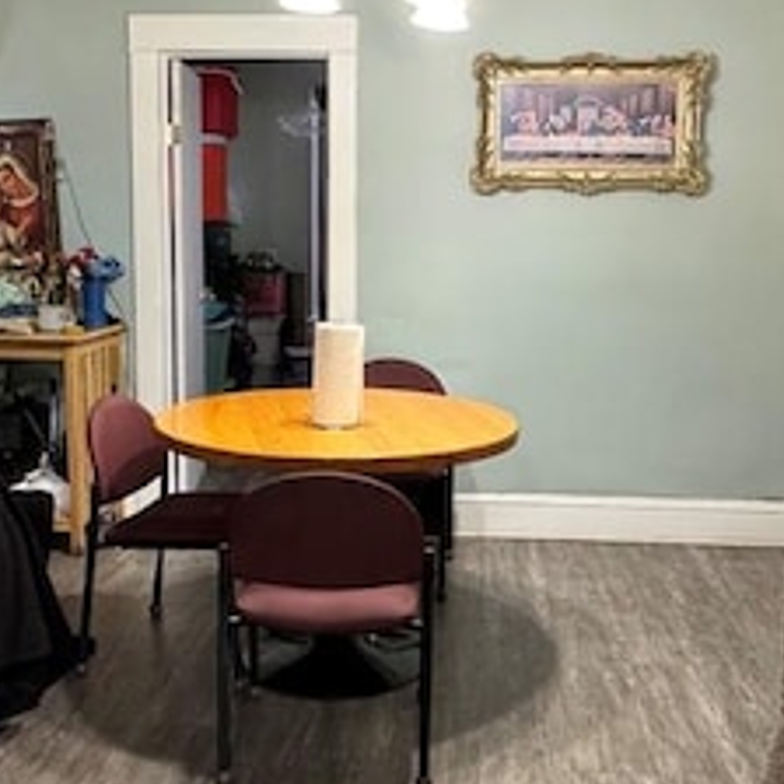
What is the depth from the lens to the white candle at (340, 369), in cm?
297.5
